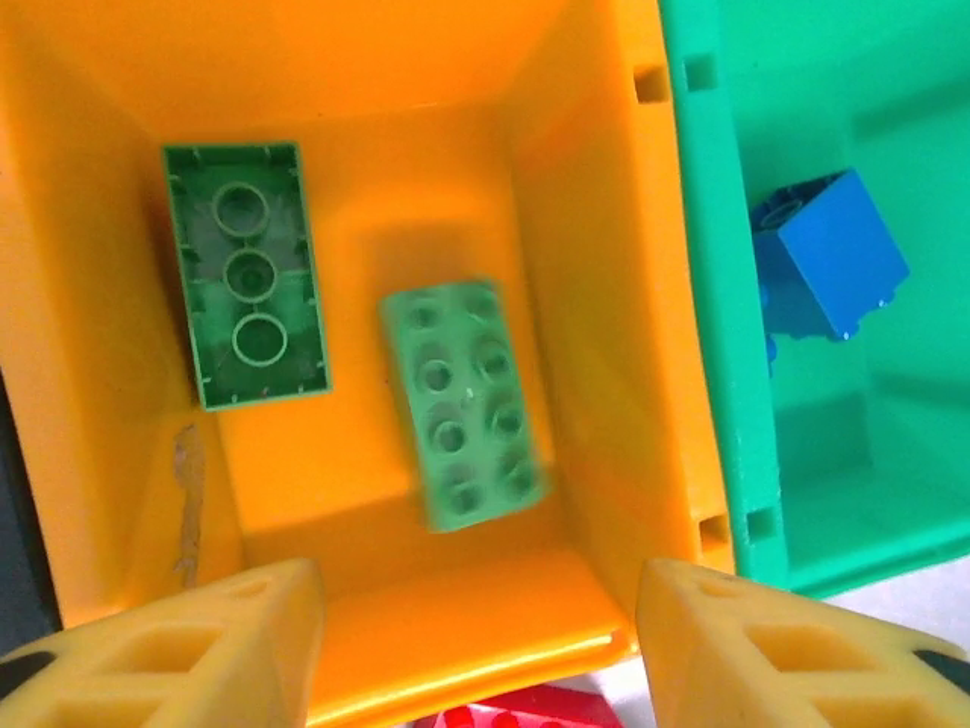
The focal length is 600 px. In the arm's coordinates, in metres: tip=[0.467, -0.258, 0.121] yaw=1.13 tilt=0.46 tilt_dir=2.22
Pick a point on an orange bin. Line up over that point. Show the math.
Orange bin: pixel (479, 137)
Where the gripper would land: (421, 484)
Offset right in the image ≈ 0.020 m
Offset up in the image ≈ 0.098 m
Image right, in the arm's axes = (cos(yaw), sin(yaw)) = (cos(1.13), sin(1.13)) = (0.427, 0.904)
Image up, in the arm's axes = (-sin(yaw), cos(yaw)) = (-0.904, 0.427)
Move = offset right · image right + offset up · image up = 0.020 · (0.427, 0.904) + 0.098 · (-0.904, 0.427) = (-0.080, 0.060) m
Target = tip + move = (0.467, -0.258) + (-0.080, 0.060) = (0.387, -0.198) m
Distance to move = √((-0.080)² + 0.060²) = 0.100 m
Lined up already (within 0.02 m)? 0.100 ≥ 0.02, so no
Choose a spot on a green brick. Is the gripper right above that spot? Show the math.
Green brick: pixel (240, 226)
Where the gripper would land: (421, 484)
Offset right in the image ≈ -0.045 m
Offset up in the image ≈ 0.067 m
Image right, in the arm's axes = (cos(yaw), sin(yaw)) = (cos(1.13), sin(1.13)) = (0.427, 0.904)
Image up, in the arm's axes = (-sin(yaw), cos(yaw)) = (-0.904, 0.427)
Move = offset right · image right + offset up · image up = -0.045 · (0.427, 0.904) + 0.067 · (-0.904, 0.427) = (-0.080, -0.012) m
Target = tip + move = (0.467, -0.258) + (-0.080, -0.012) = (0.387, -0.270) m
Distance to move = √((-0.080)² + (-0.012)²) = 0.081 m
Lined up (within 0.02 m)? 0.081 ≥ 0.02, so no
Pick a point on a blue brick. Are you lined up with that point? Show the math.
Blue brick: pixel (834, 266)
Where the gripper would land: (421, 484)
Offset right in the image ≈ 0.116 m
Offset up in the image ≈ 0.059 m
Image right, in the arm's axes = (cos(yaw), sin(yaw)) = (cos(1.13), sin(1.13)) = (0.427, 0.904)
Image up, in the arm's axes = (-sin(yaw), cos(yaw)) = (-0.904, 0.427)
Move = offset right · image right + offset up · image up = 0.116 · (0.427, 0.904) + 0.059 · (-0.904, 0.427) = (-0.004, 0.130) m
Target = tip + move = (0.467, -0.258) + (-0.004, 0.130) = (0.463, -0.128) m
Distance to move = √((-0.004)² + 0.130²) = 0.130 m
Lined up (within 0.02 m)? 0.130 ≥ 0.02, so no
